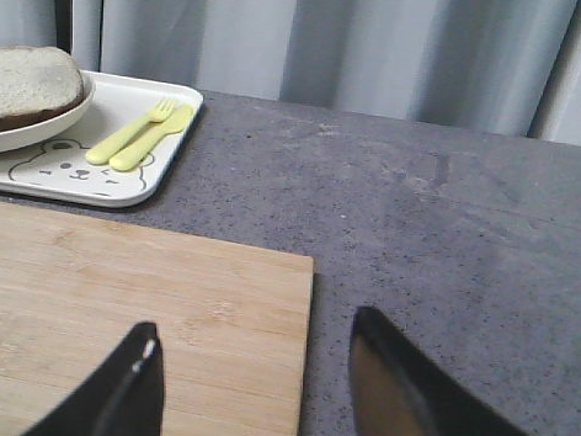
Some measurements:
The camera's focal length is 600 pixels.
I need to know which of pixel (x=3, y=281) and pixel (x=273, y=139) is farther from the camera.
pixel (x=273, y=139)
Estimate the distance between the camera and pixel (x=138, y=22). Measure in mm.
710 millimetres
Which has the larger distance to the camera, pixel (x=272, y=20) or pixel (x=83, y=244)?
pixel (x=272, y=20)
Between pixel (x=138, y=22) and pixel (x=83, y=244), what's the distance (mm)?
397 millimetres
For this image, determine the depth of pixel (x=475, y=343). Measure in mm.
408 millimetres
Pixel (x=488, y=19): less than 300 millimetres from camera?
no
